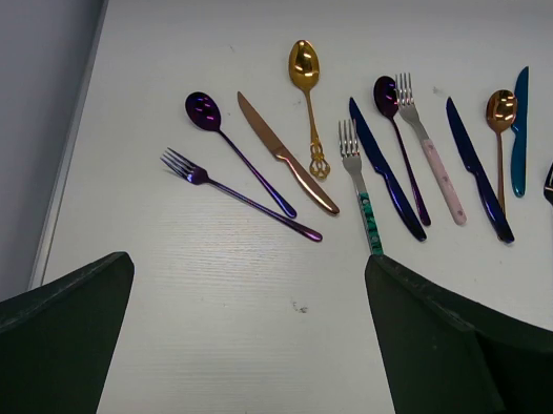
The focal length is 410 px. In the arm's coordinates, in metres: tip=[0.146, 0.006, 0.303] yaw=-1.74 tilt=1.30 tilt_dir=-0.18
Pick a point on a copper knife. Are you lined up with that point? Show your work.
Copper knife: at (262, 129)
Going straight down, the gripper lands at: (253, 349)
Error right in the image ≈ 0.008 m
Error up in the image ≈ 0.269 m
Image right, in the arm's axes = (cos(yaw), sin(yaw)) = (cos(-1.74), sin(-1.74)) = (-0.168, -0.986)
Image up, in the arm's axes = (-sin(yaw), cos(yaw)) = (0.986, -0.168)
Move = error right × image right + error up × image up = 0.008 × (-0.168, -0.986) + 0.269 × (0.986, -0.168) = (0.264, -0.053) m
Target = tip + move = (0.146, 0.006) + (0.264, -0.053) = (0.410, -0.047) m
Length of the move = √(0.264² + (-0.053)²) = 0.269 m
Lined up (within 0.02 m)? 0.269 ≥ 0.02, so no
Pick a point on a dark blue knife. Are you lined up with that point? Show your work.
Dark blue knife: at (369, 144)
Going straight down, the gripper lands at: (253, 349)
Error right in the image ≈ 0.144 m
Error up in the image ≈ 0.249 m
Image right, in the arm's axes = (cos(yaw), sin(yaw)) = (cos(-1.74), sin(-1.74)) = (-0.168, -0.986)
Image up, in the arm's axes = (-sin(yaw), cos(yaw)) = (0.986, -0.168)
Move = error right × image right + error up × image up = 0.144 × (-0.168, -0.986) + 0.249 × (0.986, -0.168) = (0.221, -0.184) m
Target = tip + move = (0.146, 0.006) + (0.221, -0.184) = (0.367, -0.178) m
Length of the move = √(0.221² + (-0.184)²) = 0.288 m
Lined up (within 0.02 m)? 0.288 ≥ 0.02, so no
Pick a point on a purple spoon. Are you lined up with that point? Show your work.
Purple spoon: at (203, 112)
Going straight down, the gripper lands at: (253, 349)
Error right in the image ≈ -0.066 m
Error up in the image ≈ 0.282 m
Image right, in the arm's axes = (cos(yaw), sin(yaw)) = (cos(-1.74), sin(-1.74)) = (-0.168, -0.986)
Image up, in the arm's axes = (-sin(yaw), cos(yaw)) = (0.986, -0.168)
Move = error right × image right + error up × image up = -0.066 × (-0.168, -0.986) + 0.282 × (0.986, -0.168) = (0.289, 0.018) m
Target = tip + move = (0.146, 0.006) + (0.289, 0.018) = (0.435, 0.024) m
Length of the move = √(0.289² + 0.018²) = 0.290 m
Lined up (within 0.02 m)? 0.290 ≥ 0.02, so no
